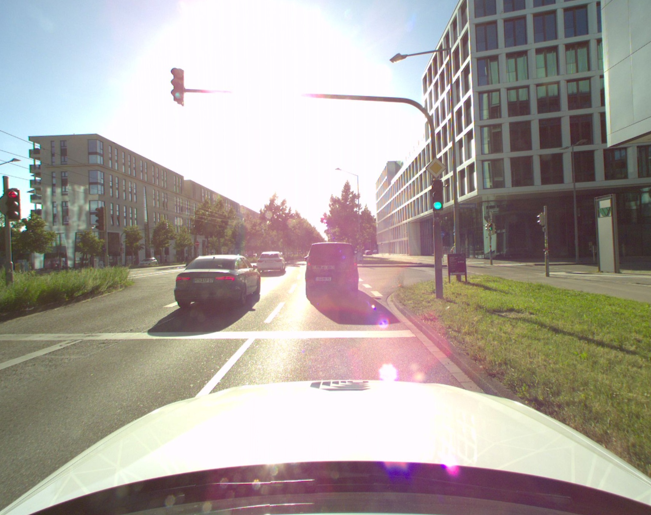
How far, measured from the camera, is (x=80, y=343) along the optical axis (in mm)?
6280

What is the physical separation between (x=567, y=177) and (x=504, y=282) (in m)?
25.4

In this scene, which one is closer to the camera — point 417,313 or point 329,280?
point 417,313

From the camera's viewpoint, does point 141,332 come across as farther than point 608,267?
No

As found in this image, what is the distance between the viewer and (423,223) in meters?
68.8

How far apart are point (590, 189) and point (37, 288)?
137 feet

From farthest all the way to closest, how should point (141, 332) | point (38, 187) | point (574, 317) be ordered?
1. point (38, 187)
2. point (141, 332)
3. point (574, 317)

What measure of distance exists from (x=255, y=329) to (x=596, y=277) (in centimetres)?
1582

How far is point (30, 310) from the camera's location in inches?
359

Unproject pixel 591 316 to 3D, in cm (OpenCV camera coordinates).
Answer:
(476, 104, 627)

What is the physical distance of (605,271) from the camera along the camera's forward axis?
732 inches

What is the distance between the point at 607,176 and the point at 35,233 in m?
56.5

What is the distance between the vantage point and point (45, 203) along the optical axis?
68.8 m

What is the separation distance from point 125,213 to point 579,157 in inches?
3178

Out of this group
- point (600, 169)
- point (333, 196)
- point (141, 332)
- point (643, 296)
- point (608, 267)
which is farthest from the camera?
point (333, 196)

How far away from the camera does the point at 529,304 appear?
24.0 ft

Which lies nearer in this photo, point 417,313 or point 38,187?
point 417,313

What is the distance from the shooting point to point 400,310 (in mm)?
8683

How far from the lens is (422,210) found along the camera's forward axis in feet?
192

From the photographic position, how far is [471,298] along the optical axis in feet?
28.9

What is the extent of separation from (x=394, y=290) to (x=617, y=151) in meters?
33.2

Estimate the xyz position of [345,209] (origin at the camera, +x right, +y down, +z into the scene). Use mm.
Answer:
(2987, -7023, 52156)

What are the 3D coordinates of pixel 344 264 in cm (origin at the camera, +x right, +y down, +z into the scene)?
(59, 20, 1115)
